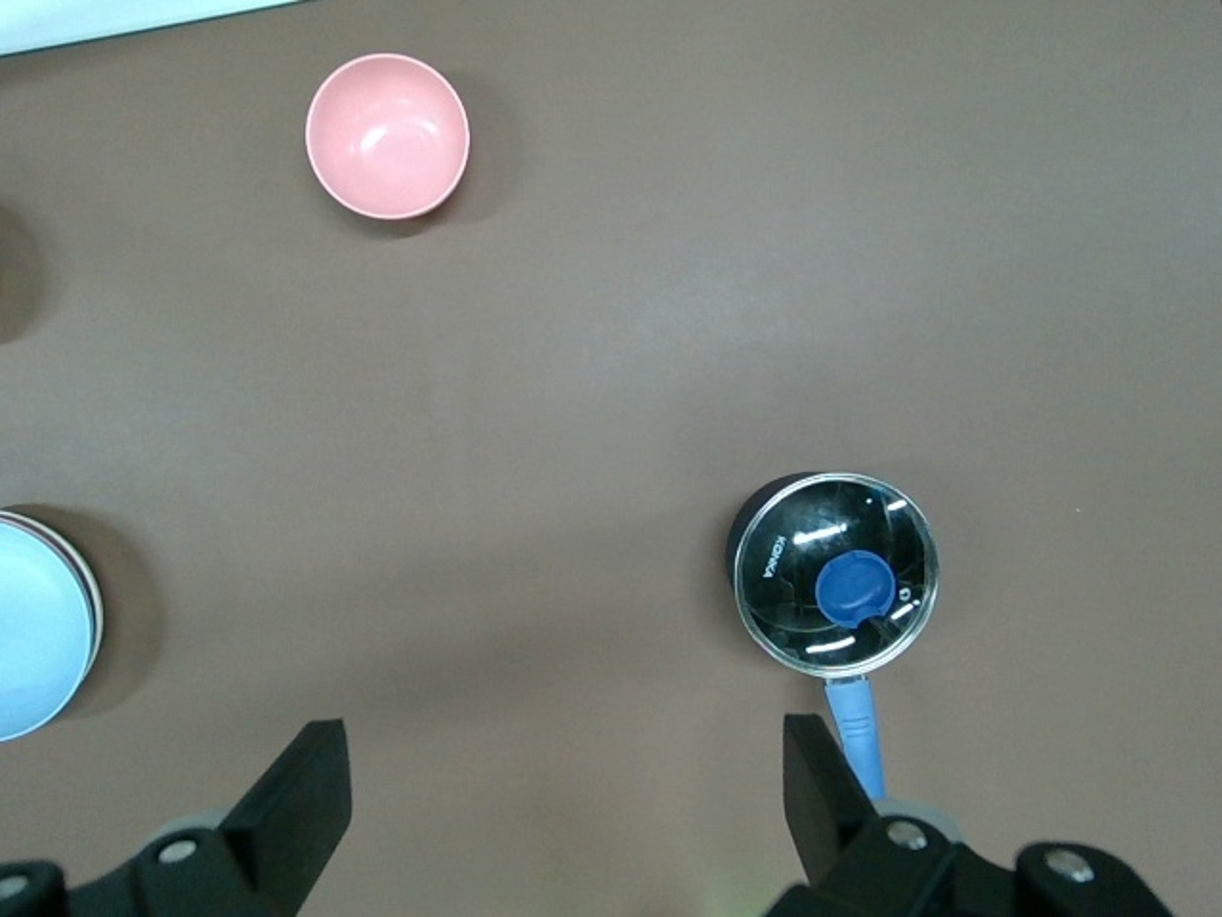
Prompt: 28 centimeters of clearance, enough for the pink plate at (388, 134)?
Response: yes

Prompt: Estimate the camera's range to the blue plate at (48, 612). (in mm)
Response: 661 millimeters

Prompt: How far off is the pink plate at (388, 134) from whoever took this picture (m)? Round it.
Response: 0.65 meters

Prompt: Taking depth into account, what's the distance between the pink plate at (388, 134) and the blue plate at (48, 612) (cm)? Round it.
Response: 53 centimeters

